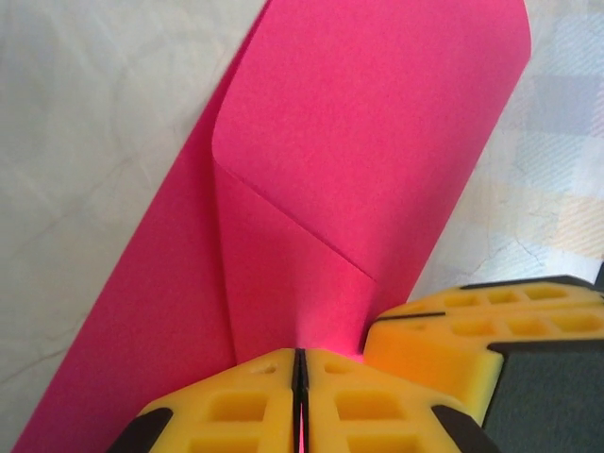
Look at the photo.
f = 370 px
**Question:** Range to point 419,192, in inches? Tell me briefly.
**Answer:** 4.4in.

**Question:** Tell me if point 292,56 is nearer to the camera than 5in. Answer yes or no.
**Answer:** yes

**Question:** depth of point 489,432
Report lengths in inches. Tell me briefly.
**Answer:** Roughly 3.3in.

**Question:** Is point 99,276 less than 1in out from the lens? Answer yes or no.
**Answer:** no

